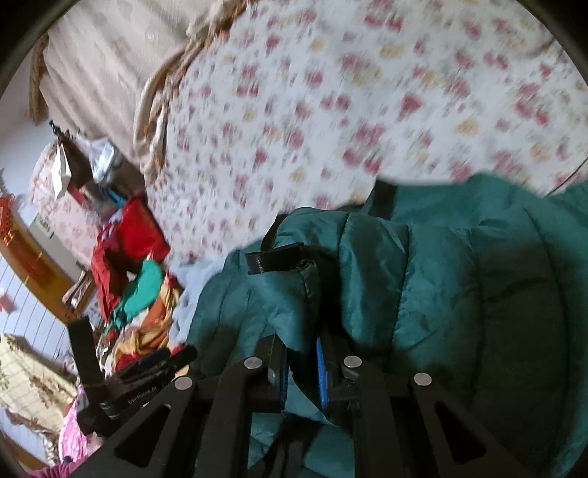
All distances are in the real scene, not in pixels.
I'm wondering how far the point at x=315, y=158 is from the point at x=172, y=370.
about 326mm
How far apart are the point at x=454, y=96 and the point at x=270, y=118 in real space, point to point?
about 281mm
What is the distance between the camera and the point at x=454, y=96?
about 171mm
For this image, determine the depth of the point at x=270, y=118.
about 317mm
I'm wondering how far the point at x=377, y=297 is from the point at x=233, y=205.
about 411mm
